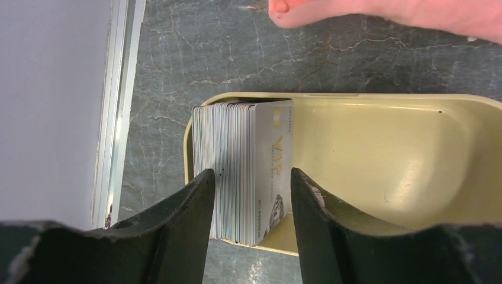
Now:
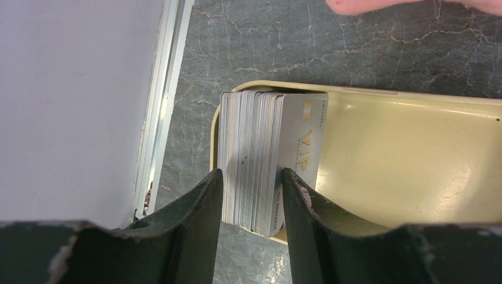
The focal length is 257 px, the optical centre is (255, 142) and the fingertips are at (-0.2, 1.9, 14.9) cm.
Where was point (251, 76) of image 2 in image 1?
[206, 88]
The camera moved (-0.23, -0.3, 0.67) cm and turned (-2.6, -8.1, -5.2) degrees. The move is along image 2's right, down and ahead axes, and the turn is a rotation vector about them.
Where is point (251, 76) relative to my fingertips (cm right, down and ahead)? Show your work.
In image 1: (206, 88)
Lens distortion: small
With the camera's turn undone = (206, 88) rotated by (2.6, 8.1, 5.2) degrees = (248, 74)
Shift in x = 248 − 251 = -3 px, too small to triangulate
Depth by eye ≈ 20.1 cm
Right of the camera = (x − centre x) × depth ÷ focal length = (251 − 255) × 20.1 ÷ 257 = -0.3 cm
Down from the camera = (y − centre y) × depth ÷ focal length = (76 − 142) × 20.1 ÷ 257 = -5.2 cm
Offset = (right, down, depth) − fingertips = (-0.3, -5.2, 20.1) − (-0.2, 1.9, 14.9) = (-0.1, -7.1, 5.2) cm
Between the fingers? no
